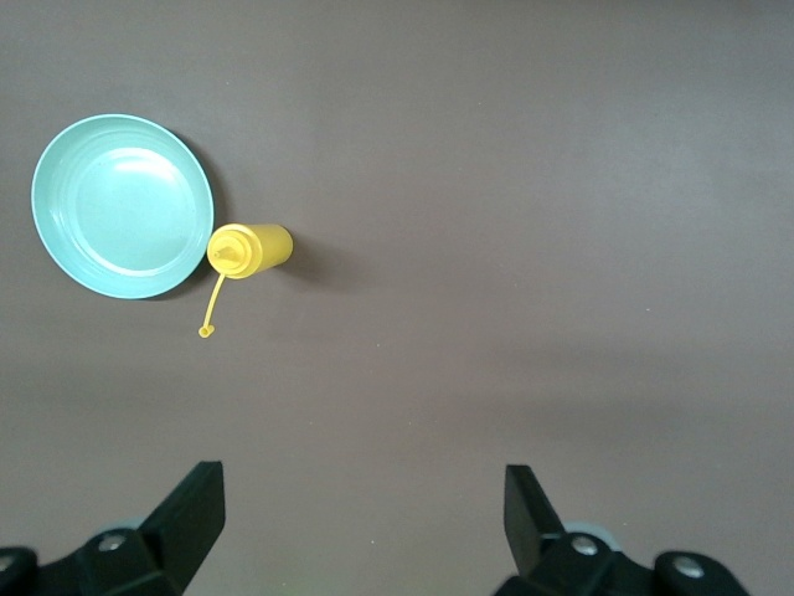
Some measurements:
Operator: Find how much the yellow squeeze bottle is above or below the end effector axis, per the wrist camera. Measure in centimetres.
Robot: 7.2 cm up.
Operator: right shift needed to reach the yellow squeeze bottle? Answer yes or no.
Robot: No.
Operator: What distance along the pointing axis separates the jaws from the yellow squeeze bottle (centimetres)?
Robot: 25.6 cm.
